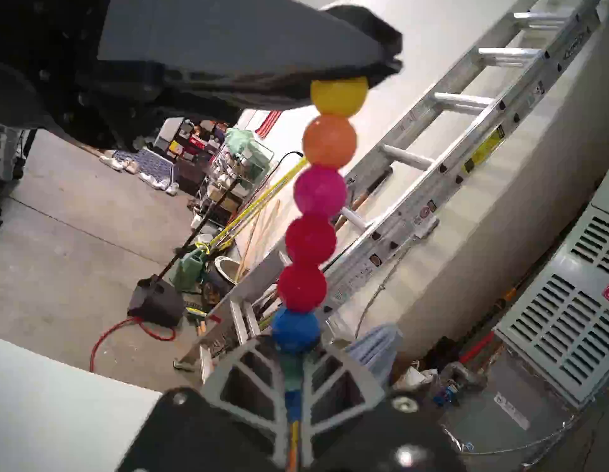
Operator: I need to know if the marker at pixel (313, 227) is closer than 22 cm to the camera. Answer yes or no.
Robot: yes
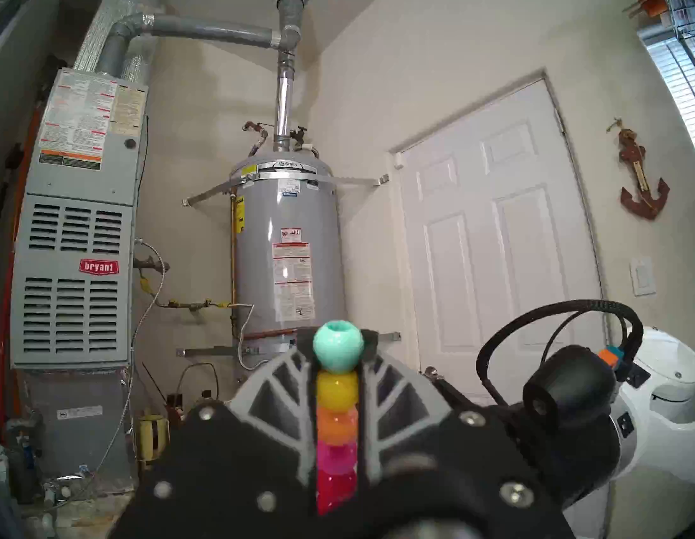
Operator: I need to know if the teal bead at pixel (338, 344) is closer than 5 cm to the camera. Answer yes or no.
Robot: no
